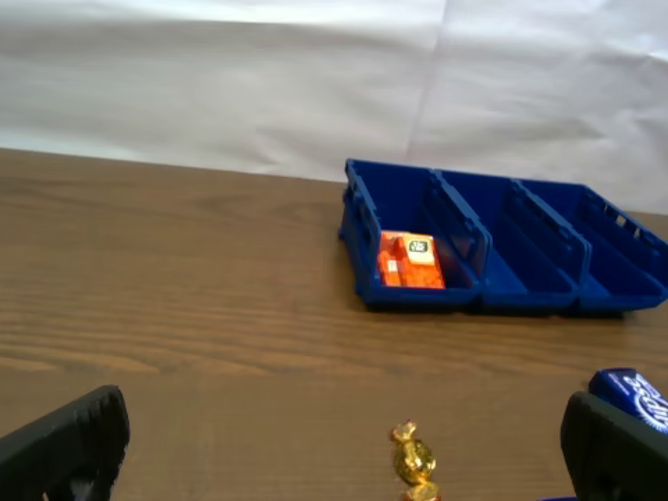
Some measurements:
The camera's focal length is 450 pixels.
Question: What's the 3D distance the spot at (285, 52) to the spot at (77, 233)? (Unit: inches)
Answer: 11.8 in

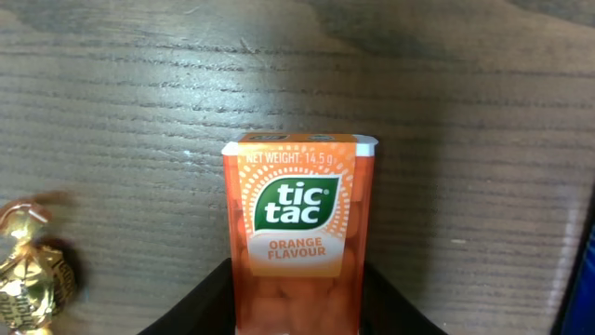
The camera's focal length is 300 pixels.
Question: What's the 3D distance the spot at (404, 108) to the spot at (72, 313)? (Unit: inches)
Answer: 5.0 in

